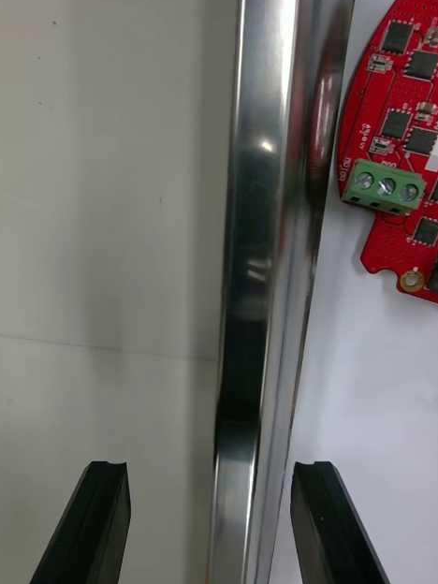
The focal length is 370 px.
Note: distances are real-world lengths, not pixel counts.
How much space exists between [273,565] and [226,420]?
96 mm

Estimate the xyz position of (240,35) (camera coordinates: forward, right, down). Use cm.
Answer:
(6.5, 0.4, -4.6)

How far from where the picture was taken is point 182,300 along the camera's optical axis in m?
0.115

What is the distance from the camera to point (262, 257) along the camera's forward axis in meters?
0.076

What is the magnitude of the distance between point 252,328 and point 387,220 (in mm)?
49

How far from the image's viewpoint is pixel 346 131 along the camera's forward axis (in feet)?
0.309

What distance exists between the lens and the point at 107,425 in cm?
13.1

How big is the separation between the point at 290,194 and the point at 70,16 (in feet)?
0.250

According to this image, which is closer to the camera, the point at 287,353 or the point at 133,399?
the point at 287,353

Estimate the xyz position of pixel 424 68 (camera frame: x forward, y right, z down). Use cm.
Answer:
(8.7, 4.8, -5.3)

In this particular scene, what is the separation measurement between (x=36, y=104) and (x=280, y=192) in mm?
76

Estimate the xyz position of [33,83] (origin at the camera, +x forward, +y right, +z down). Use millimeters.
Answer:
(99, -51, -57)

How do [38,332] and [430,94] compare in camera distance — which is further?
[38,332]

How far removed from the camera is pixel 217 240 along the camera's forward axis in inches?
4.27

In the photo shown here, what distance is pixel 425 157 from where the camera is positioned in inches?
3.62

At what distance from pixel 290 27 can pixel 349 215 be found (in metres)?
0.051

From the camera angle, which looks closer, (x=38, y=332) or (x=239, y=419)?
(x=239, y=419)

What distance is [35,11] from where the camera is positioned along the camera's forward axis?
0.094m

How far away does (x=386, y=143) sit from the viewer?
0.093 meters

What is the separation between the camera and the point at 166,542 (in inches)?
5.74

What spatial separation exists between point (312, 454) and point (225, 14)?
0.133 metres
